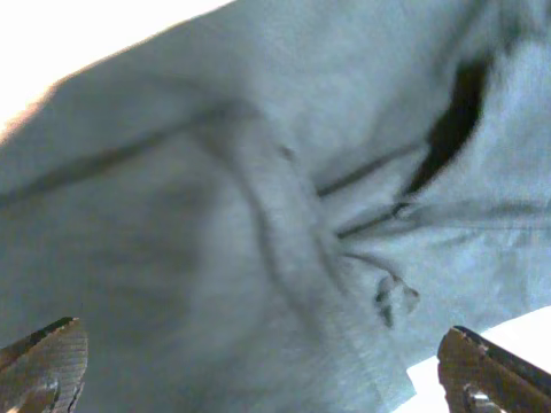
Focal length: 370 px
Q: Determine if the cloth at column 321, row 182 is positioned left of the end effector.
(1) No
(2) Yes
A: (1)
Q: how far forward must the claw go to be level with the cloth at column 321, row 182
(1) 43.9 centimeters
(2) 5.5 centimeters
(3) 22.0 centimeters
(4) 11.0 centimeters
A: (4)
